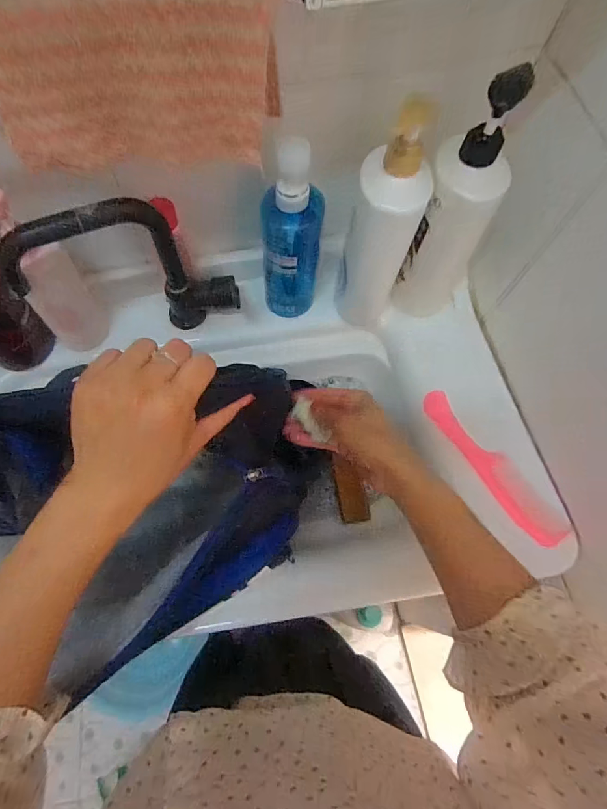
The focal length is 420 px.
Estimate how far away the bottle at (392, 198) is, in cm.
48.5
